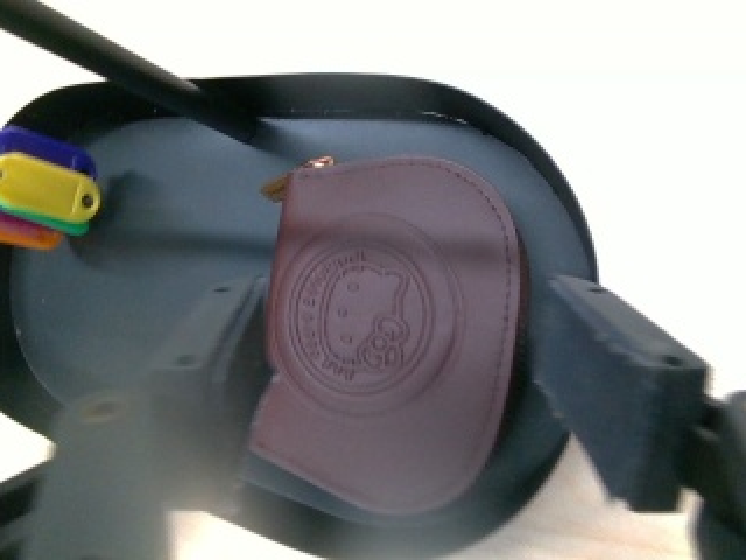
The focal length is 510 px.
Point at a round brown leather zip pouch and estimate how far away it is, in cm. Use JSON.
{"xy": [397, 299], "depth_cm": 15.2}
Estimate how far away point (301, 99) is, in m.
0.190
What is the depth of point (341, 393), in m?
0.157
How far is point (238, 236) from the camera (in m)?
0.211
